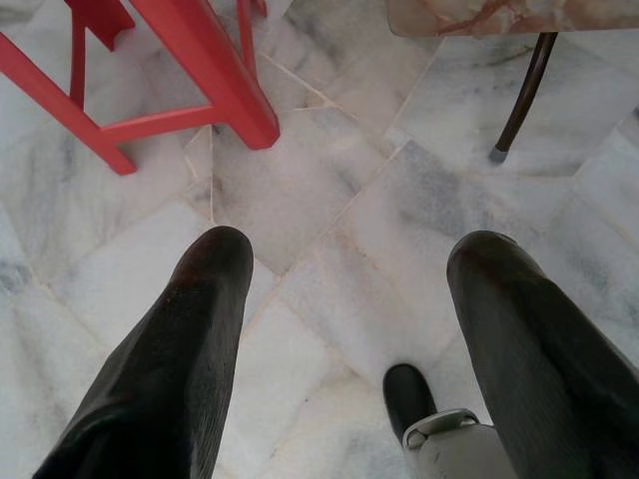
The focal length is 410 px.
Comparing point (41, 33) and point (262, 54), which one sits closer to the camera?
point (262, 54)

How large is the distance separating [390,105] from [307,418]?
1.814ft

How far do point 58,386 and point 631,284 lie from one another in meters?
0.96

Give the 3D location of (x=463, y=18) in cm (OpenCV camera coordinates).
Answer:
(16.1, -24.4, 44.6)

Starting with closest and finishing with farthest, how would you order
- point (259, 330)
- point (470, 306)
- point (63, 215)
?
point (470, 306) < point (259, 330) < point (63, 215)

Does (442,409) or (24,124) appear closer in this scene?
(442,409)

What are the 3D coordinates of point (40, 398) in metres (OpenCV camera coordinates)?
(-0.487, 0.281, 0.709)

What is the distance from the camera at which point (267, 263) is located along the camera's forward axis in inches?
27.46

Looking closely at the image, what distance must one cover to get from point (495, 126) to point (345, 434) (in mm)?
565

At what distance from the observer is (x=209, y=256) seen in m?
0.09

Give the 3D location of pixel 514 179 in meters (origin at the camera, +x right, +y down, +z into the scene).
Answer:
(0.326, -0.099, 0.670)

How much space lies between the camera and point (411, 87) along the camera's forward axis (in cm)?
73.6

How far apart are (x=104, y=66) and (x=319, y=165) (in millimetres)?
528

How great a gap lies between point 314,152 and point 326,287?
248 mm

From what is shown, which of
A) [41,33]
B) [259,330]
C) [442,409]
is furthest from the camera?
[41,33]

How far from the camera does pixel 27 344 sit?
73.8cm

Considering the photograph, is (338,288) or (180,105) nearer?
(338,288)

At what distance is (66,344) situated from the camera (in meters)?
0.72

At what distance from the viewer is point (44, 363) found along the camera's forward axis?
0.72 metres

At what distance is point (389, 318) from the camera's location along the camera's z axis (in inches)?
25.38

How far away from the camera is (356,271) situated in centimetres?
67.1

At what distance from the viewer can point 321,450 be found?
0.61m

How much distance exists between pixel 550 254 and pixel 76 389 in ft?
2.70
